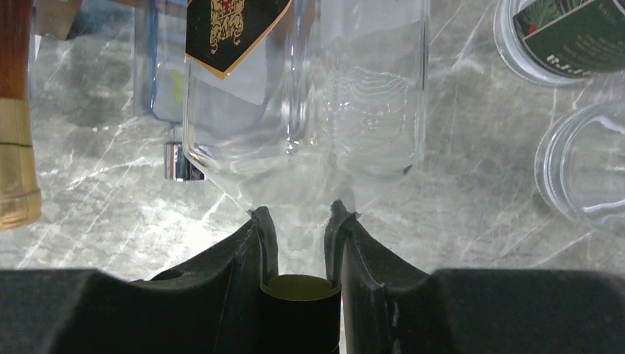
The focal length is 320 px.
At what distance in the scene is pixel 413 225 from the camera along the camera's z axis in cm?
26.0

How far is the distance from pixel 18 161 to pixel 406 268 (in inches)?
7.20

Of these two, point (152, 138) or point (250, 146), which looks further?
point (152, 138)

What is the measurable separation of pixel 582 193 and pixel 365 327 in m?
0.266

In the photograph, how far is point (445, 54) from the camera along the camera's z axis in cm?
24.6

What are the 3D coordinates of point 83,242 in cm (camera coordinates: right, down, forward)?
(-21.4, 6.1, 28.8)

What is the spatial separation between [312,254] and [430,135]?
17.4 centimetres

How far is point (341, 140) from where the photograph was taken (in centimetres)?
12.0

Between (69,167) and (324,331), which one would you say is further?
(69,167)

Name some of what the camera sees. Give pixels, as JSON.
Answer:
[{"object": "clear glass wine bottle", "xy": [309, 110]}]

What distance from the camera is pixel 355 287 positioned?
83mm

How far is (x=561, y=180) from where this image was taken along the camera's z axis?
246mm

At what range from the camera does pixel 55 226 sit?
0.290 metres

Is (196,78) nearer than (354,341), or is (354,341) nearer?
(354,341)

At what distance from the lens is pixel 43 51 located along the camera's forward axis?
0.276 meters

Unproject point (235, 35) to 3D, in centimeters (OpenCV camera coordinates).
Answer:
(-3.2, -5.4, 12.3)

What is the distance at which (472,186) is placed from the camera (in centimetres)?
25.3

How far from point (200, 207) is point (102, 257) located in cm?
10.6
